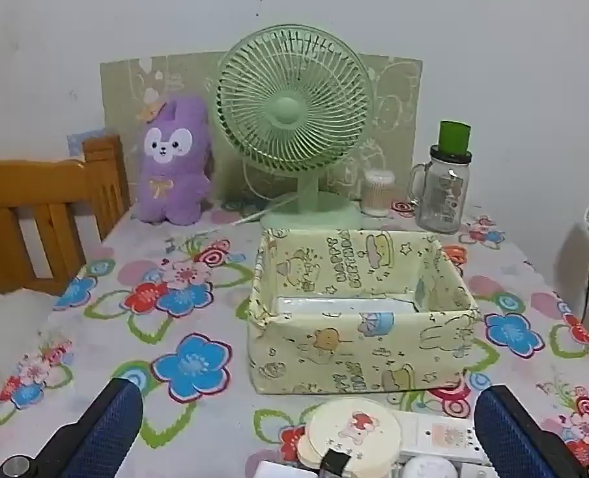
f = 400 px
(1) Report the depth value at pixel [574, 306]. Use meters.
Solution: 0.934 meters
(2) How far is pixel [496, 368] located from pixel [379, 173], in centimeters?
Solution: 42.0 centimeters
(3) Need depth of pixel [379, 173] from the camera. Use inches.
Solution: 27.7 inches
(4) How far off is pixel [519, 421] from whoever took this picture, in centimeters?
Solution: 8.1 centimeters
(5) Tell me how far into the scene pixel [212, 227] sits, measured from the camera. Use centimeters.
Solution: 67.0 centimeters
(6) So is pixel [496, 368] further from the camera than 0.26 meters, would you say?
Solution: yes
